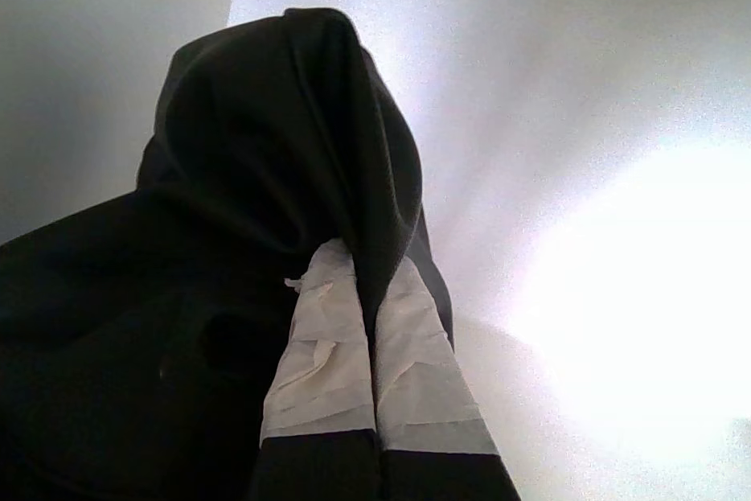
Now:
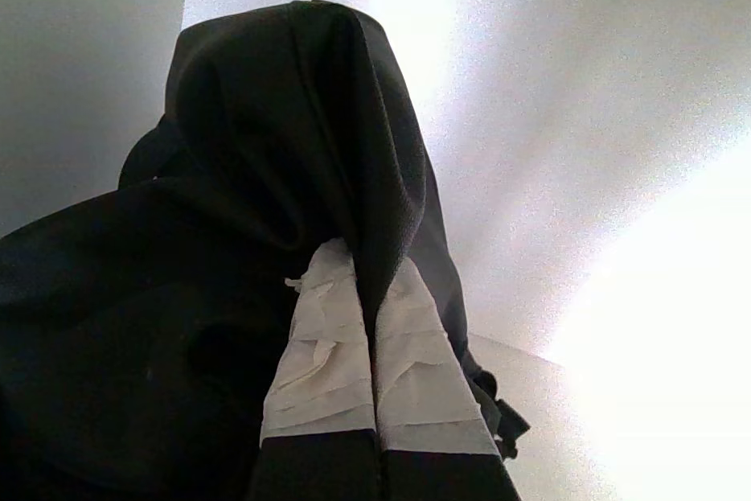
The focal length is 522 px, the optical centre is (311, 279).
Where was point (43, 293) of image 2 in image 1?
moved
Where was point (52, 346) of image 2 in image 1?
moved
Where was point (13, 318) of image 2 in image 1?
moved
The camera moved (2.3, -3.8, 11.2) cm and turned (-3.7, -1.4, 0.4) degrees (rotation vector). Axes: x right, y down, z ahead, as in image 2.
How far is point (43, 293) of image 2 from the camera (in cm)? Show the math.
Match in image 1: it moved, so can't triangulate
Depth ~ 12.2 cm
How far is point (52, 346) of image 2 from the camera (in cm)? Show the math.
Match in image 1: it moved, so can't triangulate
Depth ~ 11.9 cm
